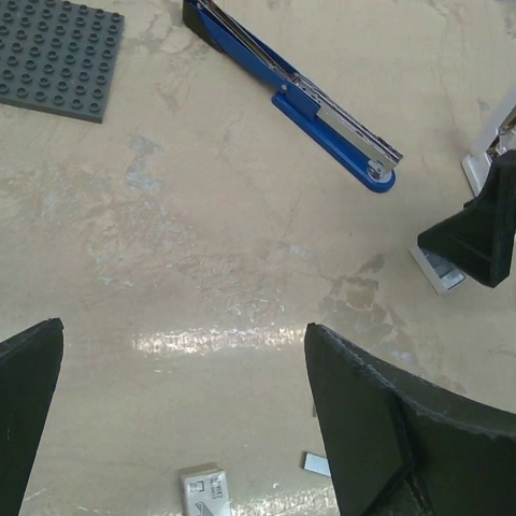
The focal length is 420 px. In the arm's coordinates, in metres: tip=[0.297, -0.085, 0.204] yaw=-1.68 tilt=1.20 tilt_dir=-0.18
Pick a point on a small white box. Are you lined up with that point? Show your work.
Small white box: pixel (205, 488)
Spot straight below the gripper: (149, 377)
Offset right in the image ≈ 0.042 m
Offset up in the image ≈ -0.078 m
Image right, in the arm's axes = (cos(yaw), sin(yaw)) = (cos(-1.68), sin(-1.68)) = (-0.109, -0.994)
Image up, in the arm's axes = (-sin(yaw), cos(yaw)) = (0.994, -0.109)
Move = offset right × image right + offset up × image up = 0.042 × (-0.109, -0.994) + (-0.078) × (0.994, -0.109) = (-0.082, -0.033) m
New position = tip + move = (0.297, -0.085) + (-0.082, -0.033) = (0.215, -0.118) m
Length of the move = √((-0.082)² + (-0.033)²) = 0.088 m
Lined up (within 0.02 m)? 0.088 ≥ 0.02, so no
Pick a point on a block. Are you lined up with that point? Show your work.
Block: pixel (41, 54)
Spot straight below the gripper: (149, 377)
Offset right in the image ≈ -0.114 m
Offset up in the image ≈ 0.288 m
Image right, in the arm's axes = (cos(yaw), sin(yaw)) = (cos(-1.68), sin(-1.68)) = (-0.109, -0.994)
Image up, in the arm's axes = (-sin(yaw), cos(yaw)) = (0.994, -0.109)
Move = offset right × image right + offset up × image up = -0.114 × (-0.109, -0.994) + 0.288 × (0.994, -0.109) = (0.299, 0.082) m
New position = tip + move = (0.297, -0.085) + (0.299, 0.082) = (0.596, -0.003) m
Length of the move = √(0.299² + 0.082²) = 0.310 m
Lined up (within 0.02 m)? 0.310 ≥ 0.02, so no
